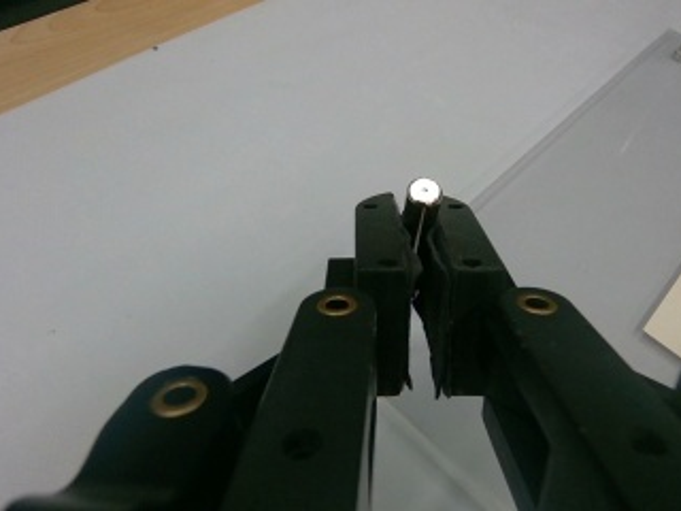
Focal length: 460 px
Operator: Under 90mm from the camera, the spot at [535, 133]? True or false?
Robot: false
Operator: From the spot at [67, 177], how far is the spot at [541, 343] in mm?
Robot: 175mm
Operator: What's the camera depth reading for the spot at [67, 177] in mm?
Robot: 176mm
